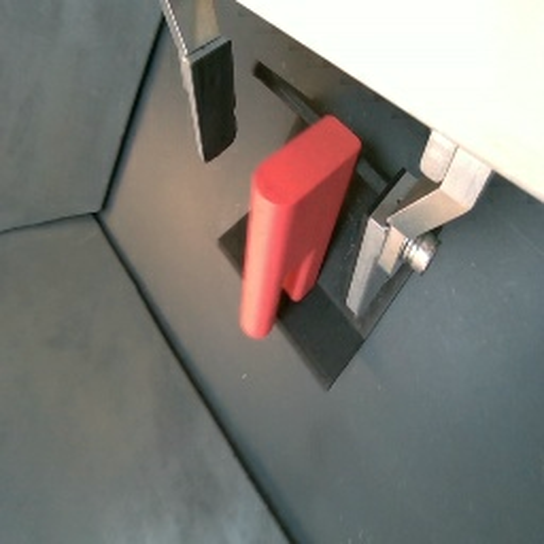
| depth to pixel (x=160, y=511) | 29.1 centimetres |
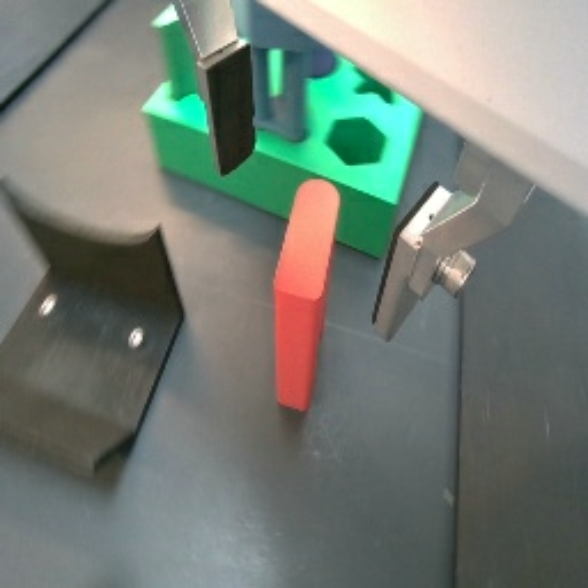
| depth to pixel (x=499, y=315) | 25.0 centimetres |
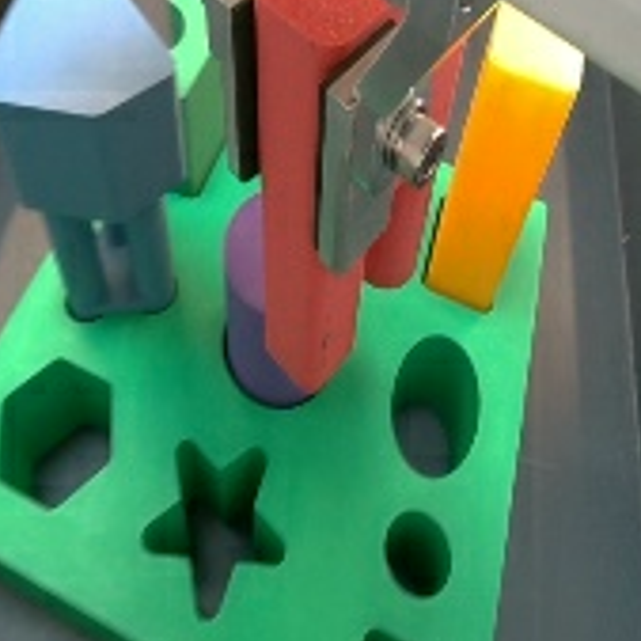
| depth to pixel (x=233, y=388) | 26.1 centimetres |
